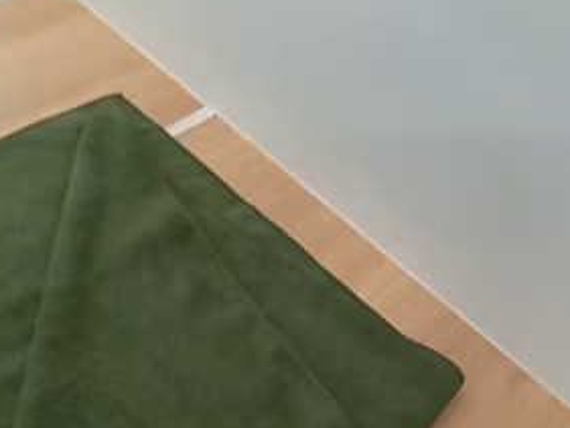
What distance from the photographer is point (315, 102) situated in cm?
59.8

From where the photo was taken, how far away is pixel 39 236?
560 mm

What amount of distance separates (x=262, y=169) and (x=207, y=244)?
0.320ft

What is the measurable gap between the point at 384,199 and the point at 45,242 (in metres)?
0.246

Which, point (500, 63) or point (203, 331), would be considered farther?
point (203, 331)

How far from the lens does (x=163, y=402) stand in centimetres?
49.0

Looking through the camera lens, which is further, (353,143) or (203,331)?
(353,143)

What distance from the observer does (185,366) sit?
0.512m

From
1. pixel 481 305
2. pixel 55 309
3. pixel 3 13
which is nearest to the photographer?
pixel 55 309

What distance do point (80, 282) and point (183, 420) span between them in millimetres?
123

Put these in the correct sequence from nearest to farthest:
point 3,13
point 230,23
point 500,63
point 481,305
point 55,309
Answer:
1. point 500,63
2. point 55,309
3. point 481,305
4. point 230,23
5. point 3,13

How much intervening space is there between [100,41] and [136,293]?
0.279 m

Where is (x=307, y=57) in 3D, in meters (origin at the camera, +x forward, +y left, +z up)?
(0.581, -0.017, 0.110)

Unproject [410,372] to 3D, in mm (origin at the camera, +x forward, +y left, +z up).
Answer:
(540, -88, -111)

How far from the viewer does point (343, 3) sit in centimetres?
53.4

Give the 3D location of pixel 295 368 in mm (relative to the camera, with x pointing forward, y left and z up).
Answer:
(525, -7, -105)

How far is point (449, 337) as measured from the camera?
0.573 m

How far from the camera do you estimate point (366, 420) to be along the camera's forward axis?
508 mm

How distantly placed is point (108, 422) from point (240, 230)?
0.187 meters

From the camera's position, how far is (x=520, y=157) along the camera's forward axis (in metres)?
0.487

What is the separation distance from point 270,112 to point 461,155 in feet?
0.585

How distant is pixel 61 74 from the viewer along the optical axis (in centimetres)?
68.2

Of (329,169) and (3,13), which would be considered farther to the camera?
(3,13)
